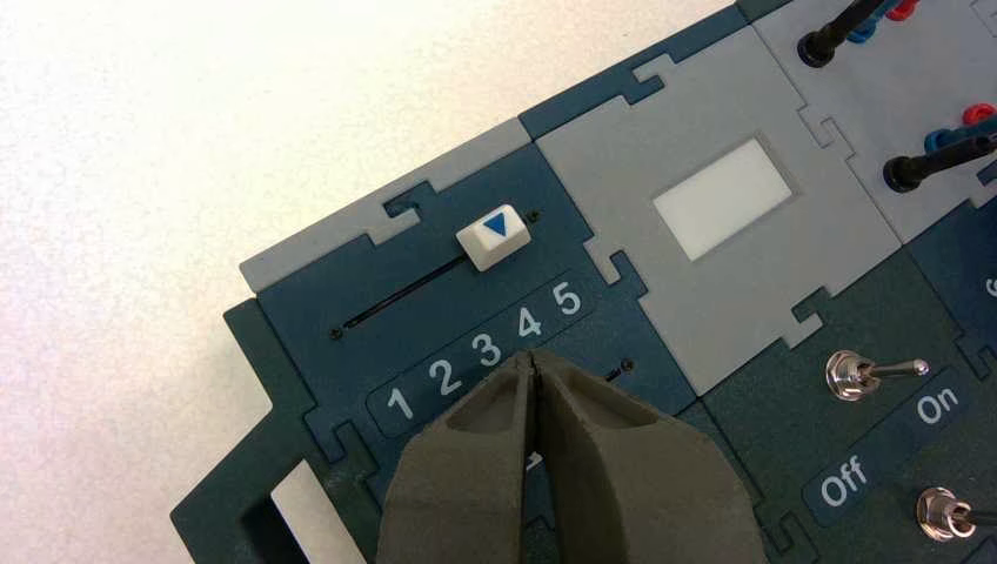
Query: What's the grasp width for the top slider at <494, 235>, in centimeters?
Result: 1.9 centimeters.
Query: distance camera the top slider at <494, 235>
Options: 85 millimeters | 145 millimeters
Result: 145 millimeters
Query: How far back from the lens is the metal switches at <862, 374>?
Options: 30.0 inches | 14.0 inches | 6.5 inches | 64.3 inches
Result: 6.5 inches
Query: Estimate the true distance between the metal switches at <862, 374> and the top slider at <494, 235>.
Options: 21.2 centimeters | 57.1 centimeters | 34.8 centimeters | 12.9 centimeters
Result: 12.9 centimeters
